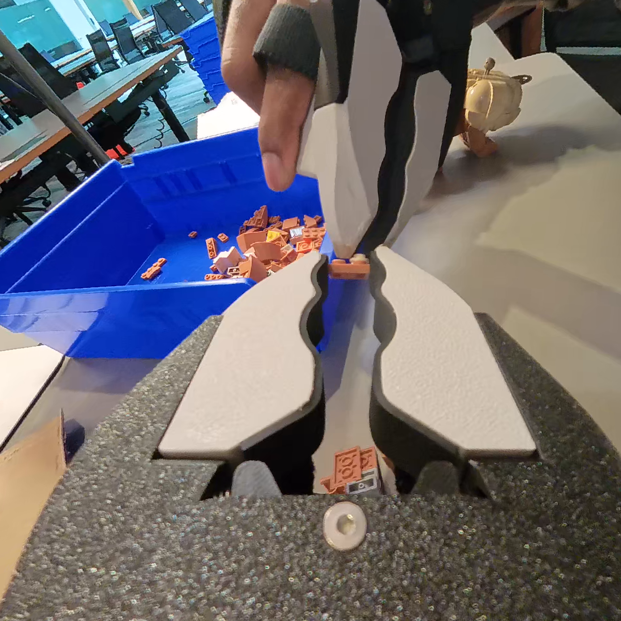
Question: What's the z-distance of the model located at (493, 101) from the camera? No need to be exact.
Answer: 12 inches

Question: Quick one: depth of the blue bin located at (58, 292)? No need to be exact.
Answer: 10 inches

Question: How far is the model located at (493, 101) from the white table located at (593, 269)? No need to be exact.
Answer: 7 inches

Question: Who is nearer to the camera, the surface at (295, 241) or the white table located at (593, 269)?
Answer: the white table located at (593, 269)

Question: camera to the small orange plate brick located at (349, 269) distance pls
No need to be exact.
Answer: 6 inches

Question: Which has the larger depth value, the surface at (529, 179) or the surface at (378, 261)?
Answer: the surface at (529, 179)

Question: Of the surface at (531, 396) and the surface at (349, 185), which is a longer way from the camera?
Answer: the surface at (349, 185)

